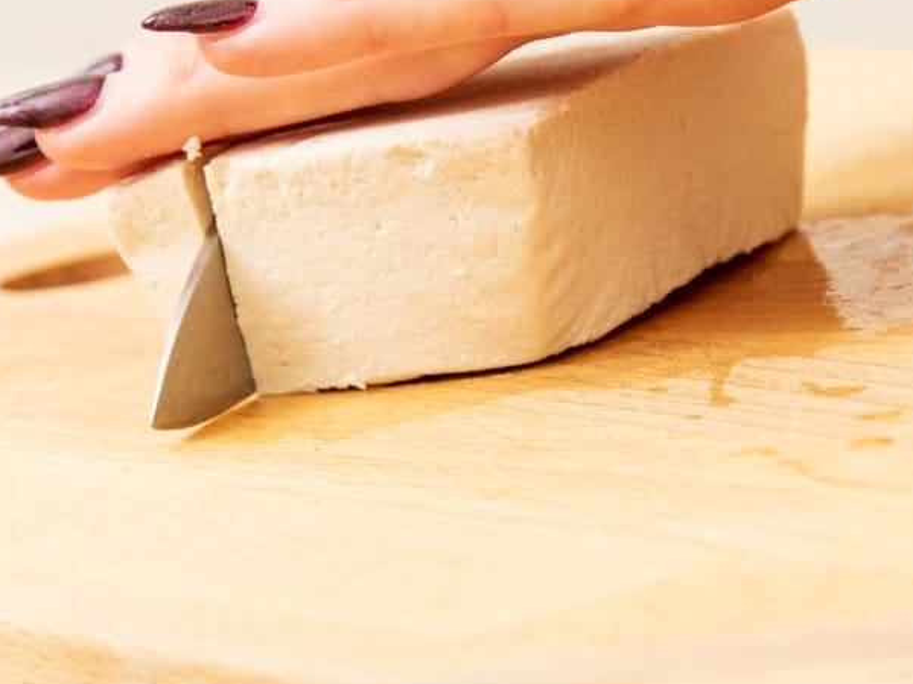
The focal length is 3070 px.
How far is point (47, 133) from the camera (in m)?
0.478
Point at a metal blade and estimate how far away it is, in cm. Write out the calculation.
Position in the image: (203, 348)
Opposite edges: (192, 424), (213, 221)
Size in the image = sqrt((213 - 192)^2 + (424 - 221)^2) = 204 px
Physical size: about 3.0 cm
Depth = focal length * physical size / size in the image = 3070 * 3.0 / 204 = 45.1 cm
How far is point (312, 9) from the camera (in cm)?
44.9
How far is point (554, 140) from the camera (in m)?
0.445
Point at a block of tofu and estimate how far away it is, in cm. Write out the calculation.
Position in the image: (489, 205)
Opposite edges: (155, 294), (804, 123)
Size in the image = sqrt((804 - 155)^2 + (294 - 123)^2) = 671 px
Physical size: about 10.0 cm
Depth = focal length * physical size / size in the image = 3070 * 10.0 / 671 = 45.8 cm
